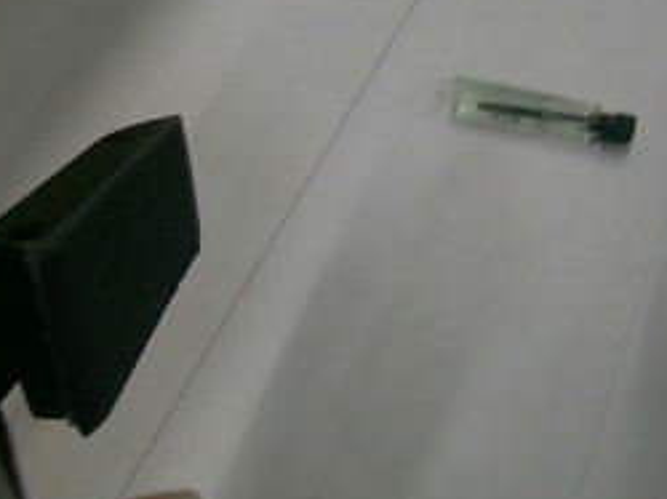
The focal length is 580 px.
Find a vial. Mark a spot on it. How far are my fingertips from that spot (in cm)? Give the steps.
Where the fingertips would meet: pixel (428, 172), depth ~ 10.8 cm
Vial: pixel (542, 113), depth ~ 17.1 cm
Forward = object depth - fingertip depth = 17.1 - 10.8 = 6.3 cm
Right of the fingertips ~ 3.7 cm
Down from the fingertips ~ -2.0 cm
Total distance = sqrt(forward**2 + right**2 + down**2) = sqrt(6.3**2 + 3.7**2 + (-2.0)**2) = 7.6 cm
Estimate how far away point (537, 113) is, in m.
0.171
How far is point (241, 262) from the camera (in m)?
0.153
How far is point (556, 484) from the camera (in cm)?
13.3
